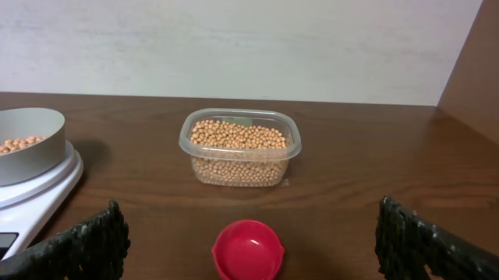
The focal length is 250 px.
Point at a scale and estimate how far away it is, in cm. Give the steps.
Position in the image: (32, 197)
Edges: (14, 184), (52, 214)
Size in pixels = sqrt((52 - 14)**2 + (214 - 184)**2) = 48 px
Actual size ~ 5.3 cm
Distance from the camera = focal length * actual size / size in pixels = 250 * 5.3 / 48 = 27.6 cm
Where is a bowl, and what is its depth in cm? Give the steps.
Position in the image: (248, 249)
Edges: (212, 249), (283, 249)
Size in pixels = 283 - 212 = 71 px
Actual size ~ 6.7 cm
Distance from the camera = focal length * actual size / size in pixels = 250 * 6.7 / 71 = 23.6 cm
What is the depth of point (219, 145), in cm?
35.5
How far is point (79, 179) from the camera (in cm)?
35.4
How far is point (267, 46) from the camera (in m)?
0.562
